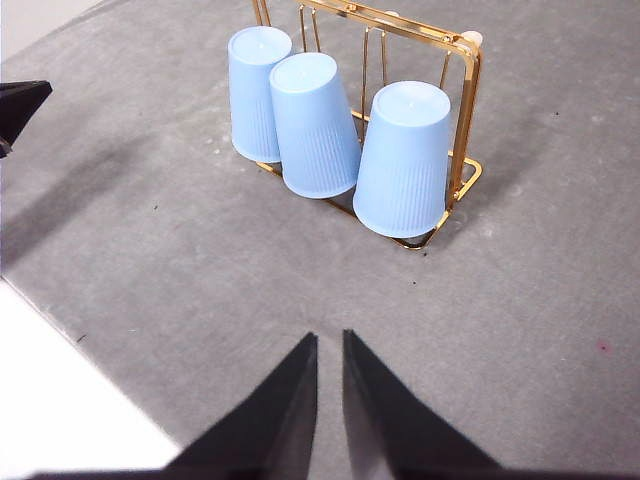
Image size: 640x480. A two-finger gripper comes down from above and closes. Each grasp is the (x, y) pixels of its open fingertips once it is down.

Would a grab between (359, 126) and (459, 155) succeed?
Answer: Yes

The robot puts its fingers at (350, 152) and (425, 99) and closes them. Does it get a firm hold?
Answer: No

